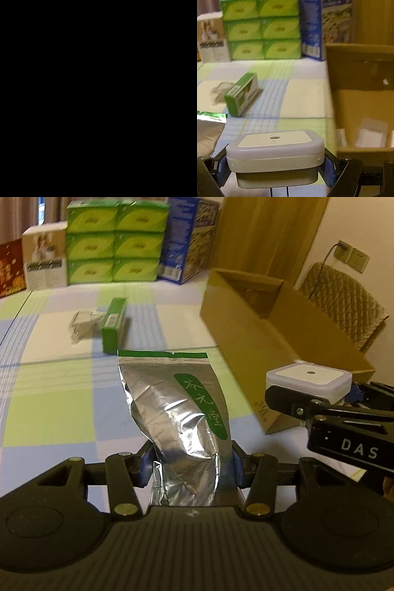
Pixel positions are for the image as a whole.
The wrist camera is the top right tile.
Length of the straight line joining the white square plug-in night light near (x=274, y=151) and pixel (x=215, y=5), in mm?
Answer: 1681
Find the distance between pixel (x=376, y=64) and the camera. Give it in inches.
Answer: 18.4
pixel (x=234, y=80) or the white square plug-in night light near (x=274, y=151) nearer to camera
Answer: white square plug-in night light near (x=274, y=151)
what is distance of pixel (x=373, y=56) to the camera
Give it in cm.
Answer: 45.5
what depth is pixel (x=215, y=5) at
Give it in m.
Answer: 1.435
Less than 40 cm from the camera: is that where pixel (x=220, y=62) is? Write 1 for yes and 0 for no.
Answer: 0
